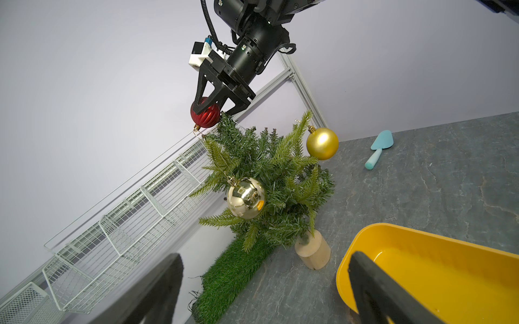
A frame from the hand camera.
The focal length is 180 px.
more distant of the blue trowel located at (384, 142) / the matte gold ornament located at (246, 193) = blue trowel
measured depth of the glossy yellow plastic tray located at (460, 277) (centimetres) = 27.7
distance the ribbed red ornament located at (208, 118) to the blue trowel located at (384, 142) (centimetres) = 61.2
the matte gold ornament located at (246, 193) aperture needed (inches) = 2.1
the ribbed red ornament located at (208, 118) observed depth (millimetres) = 350
